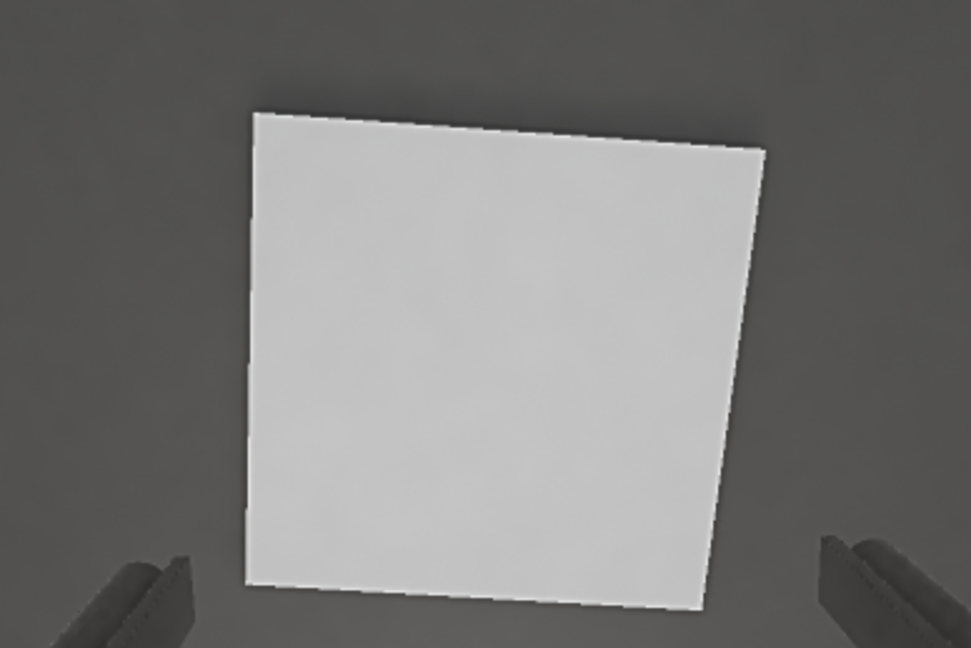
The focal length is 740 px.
How far to the left or right of where the gripper is pointing is the surface at (421, 271) (millimetres)? Return JSON. Count left as positive. -> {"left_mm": 15}
From the hand camera, give the tile's vertical offset from the gripper centerline. (Unit: millimetres) Return JSON. Count down as positive. -> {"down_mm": -17}
Compute the distance along the gripper's forward axis from the finger tips to the tile. (Unit: millimetres) Return JSON. -> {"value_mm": 63}
